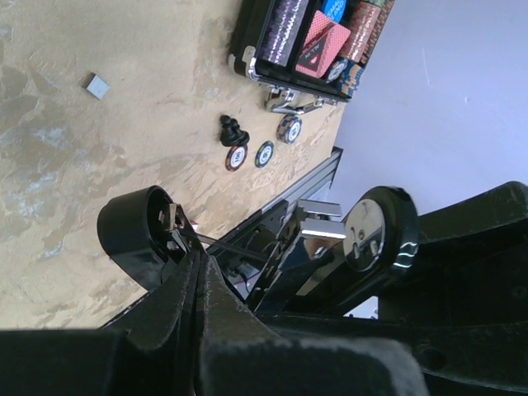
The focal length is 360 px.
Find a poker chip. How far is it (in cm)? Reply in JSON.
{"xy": [266, 152], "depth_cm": 49.2}
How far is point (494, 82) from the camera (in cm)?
51.0
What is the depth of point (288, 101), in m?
0.412
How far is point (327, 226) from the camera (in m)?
0.128
